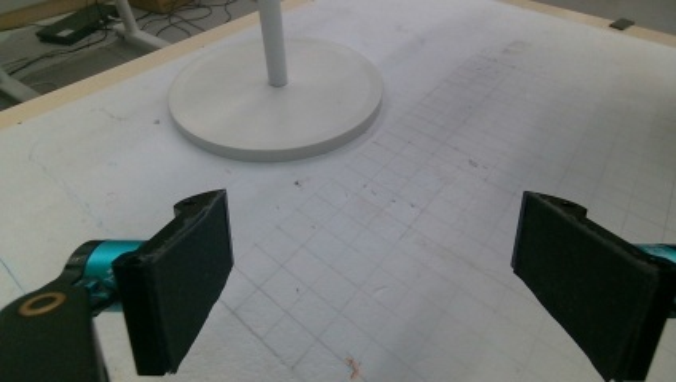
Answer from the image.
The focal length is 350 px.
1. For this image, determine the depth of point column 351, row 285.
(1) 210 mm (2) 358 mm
1
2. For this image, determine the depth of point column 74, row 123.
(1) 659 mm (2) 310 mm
2
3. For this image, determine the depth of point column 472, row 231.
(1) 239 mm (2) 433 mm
1
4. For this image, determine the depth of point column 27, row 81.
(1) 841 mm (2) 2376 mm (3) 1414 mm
3
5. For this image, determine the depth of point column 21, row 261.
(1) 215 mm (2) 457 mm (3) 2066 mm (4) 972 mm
1
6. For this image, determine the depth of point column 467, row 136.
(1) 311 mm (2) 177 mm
1
